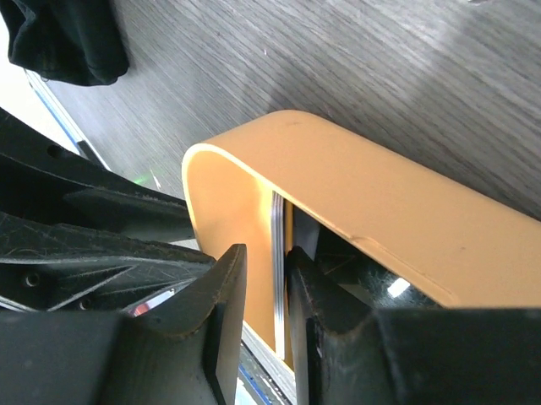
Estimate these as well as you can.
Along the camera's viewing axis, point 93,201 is 163 millimeters out.
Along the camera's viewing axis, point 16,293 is 149 millimeters out.
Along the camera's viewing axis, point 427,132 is 103 millimeters out.
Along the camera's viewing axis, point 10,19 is 237 millimeters out.
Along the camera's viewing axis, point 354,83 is 114 millimeters out.
